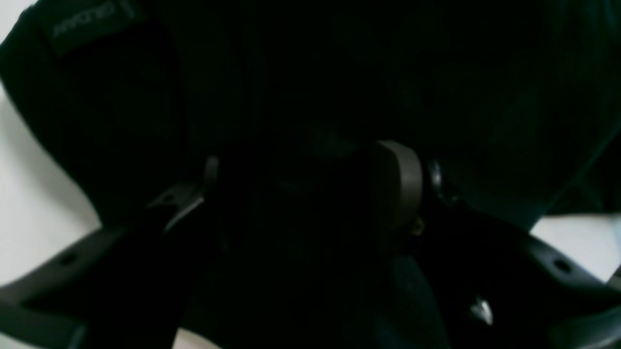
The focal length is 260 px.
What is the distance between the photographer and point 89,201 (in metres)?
0.13

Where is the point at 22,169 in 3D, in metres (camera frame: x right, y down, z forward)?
(-0.150, -0.004, 0.131)

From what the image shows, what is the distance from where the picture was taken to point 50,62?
0.354 feet

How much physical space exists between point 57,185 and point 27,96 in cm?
4.6

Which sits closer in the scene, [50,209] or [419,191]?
[419,191]

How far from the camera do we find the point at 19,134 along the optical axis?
13.1 centimetres

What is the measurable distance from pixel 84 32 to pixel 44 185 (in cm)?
8.0

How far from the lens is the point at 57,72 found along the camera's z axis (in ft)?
0.36

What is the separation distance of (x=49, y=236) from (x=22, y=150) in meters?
0.05

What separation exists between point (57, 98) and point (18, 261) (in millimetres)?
90

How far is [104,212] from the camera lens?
0.11 metres

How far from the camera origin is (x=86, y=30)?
109 mm

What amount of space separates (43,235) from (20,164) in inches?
1.51

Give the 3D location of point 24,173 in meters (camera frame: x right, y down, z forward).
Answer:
(-0.149, -0.002, 0.131)

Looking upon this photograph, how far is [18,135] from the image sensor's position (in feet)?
0.43

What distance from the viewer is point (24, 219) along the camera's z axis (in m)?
0.13

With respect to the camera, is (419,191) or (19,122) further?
(19,122)

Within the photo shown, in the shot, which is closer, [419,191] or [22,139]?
[419,191]

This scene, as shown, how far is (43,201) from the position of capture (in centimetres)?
13.1

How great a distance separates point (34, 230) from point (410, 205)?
0.18 m

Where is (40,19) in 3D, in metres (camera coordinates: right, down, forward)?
(-0.116, -0.066, 0.107)
